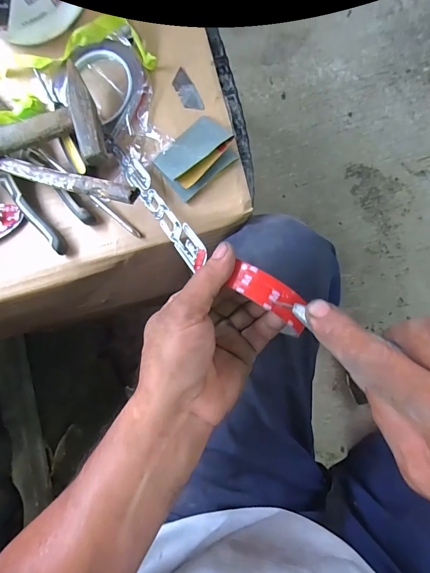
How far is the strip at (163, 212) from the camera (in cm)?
32.1
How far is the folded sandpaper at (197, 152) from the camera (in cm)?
33.7
